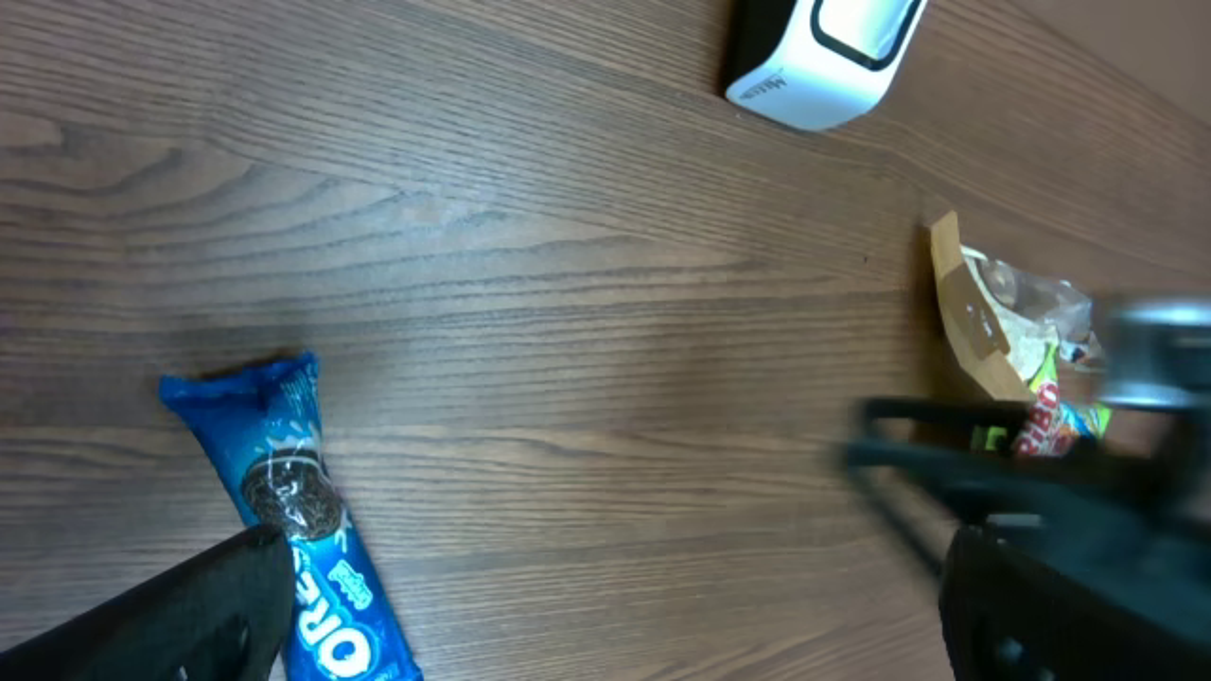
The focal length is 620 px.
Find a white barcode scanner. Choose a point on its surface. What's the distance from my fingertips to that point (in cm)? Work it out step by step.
Where the fingertips would meet: at (601, 560), depth ≈ 9.5 cm
White barcode scanner: at (818, 48), depth ≈ 34.1 cm
Forward = object depth − fingertip depth = 34.1 − 9.5 = 24.6 cm
Right of the fingertips ≈ 11.8 cm
Down from the fingertips ≈ -19.8 cm
Straight-line distance = √(forward² + right² + down²) = √(24.6² + 11.8² + (-19.8)²) = 33.7 cm
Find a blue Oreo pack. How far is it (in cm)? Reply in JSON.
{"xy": [250, 413], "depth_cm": 26.0}
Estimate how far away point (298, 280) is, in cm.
28.8
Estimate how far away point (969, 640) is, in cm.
8.5
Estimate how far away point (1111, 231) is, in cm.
64.7
